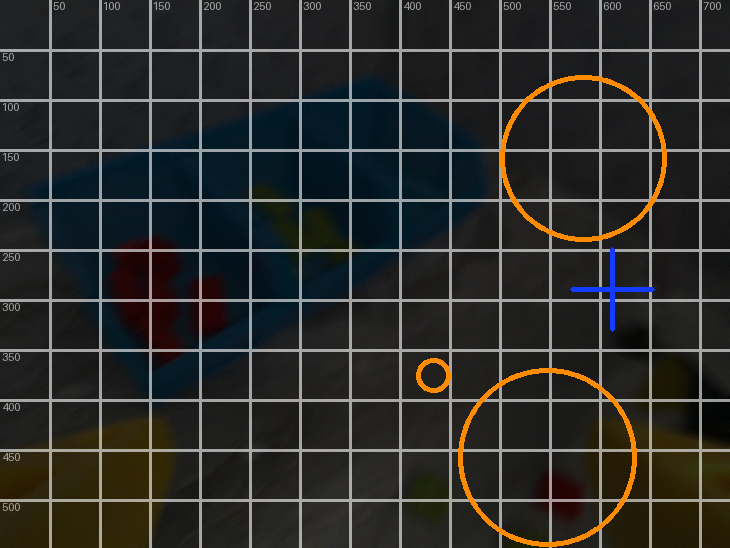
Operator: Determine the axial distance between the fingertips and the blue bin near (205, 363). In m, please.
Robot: 0.253 m
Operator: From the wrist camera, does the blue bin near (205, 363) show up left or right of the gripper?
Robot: Left
